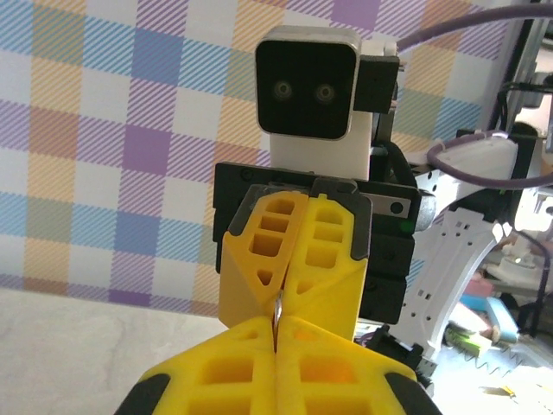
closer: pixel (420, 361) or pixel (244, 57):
pixel (420, 361)
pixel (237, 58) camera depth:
25.4 inches
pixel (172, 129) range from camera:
26.3 inches
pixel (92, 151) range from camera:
26.1 inches
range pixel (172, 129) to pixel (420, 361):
22.5 inches
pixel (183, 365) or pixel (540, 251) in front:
pixel (183, 365)
